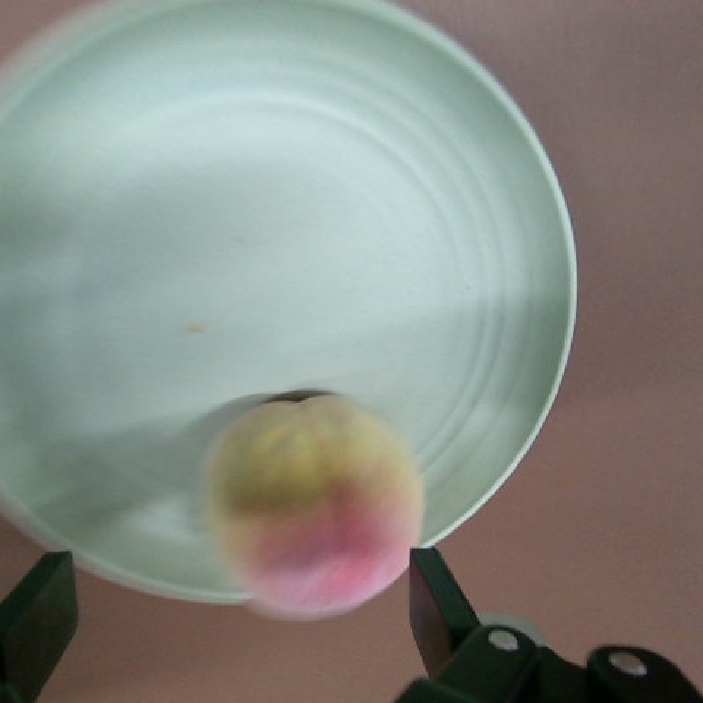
Pretend the robot grabs the peach and brings it to the pale green plate near <175, 221>. Does the gripper carry it left or right in the frame?
Left.
Is the width of the peach over 40 mm?
Yes.
Toward the peach, does the pale green plate near <175, 221> need to move up or down in the image?
Down.
